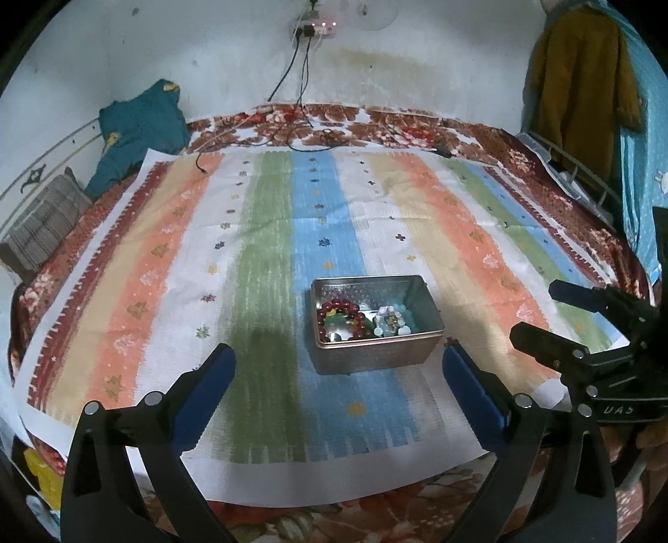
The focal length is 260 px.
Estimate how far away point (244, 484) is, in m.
0.178
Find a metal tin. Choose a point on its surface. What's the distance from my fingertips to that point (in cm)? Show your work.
Where the fingertips would meet: at (338, 342), depth ≈ 13.1 cm
Metal tin: at (379, 353), depth ≈ 26.7 cm
Forward = object depth - fingertip depth = 26.7 - 13.1 = 13.6 cm
Right of the fingertips ≈ 4.4 cm
Down from the fingertips ≈ 5.0 cm
Total distance = √(forward² + right² + down²) = √(13.6² + 4.4² + 5.0²) = 15.1 cm
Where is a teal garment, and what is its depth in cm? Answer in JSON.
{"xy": [149, 121], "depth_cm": 65.8}
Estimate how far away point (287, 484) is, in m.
0.182
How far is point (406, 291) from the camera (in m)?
0.343
